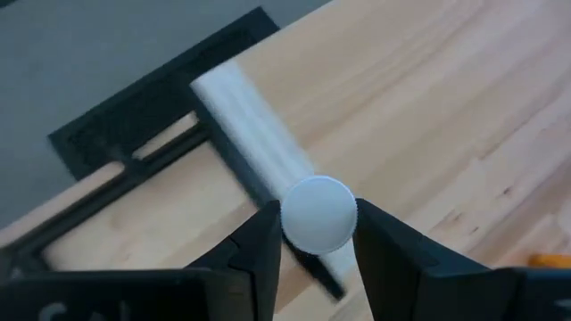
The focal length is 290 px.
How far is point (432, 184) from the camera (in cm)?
24.3
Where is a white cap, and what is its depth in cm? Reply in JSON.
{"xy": [318, 201], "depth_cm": 9.9}
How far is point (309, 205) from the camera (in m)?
0.10
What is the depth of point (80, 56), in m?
1.25
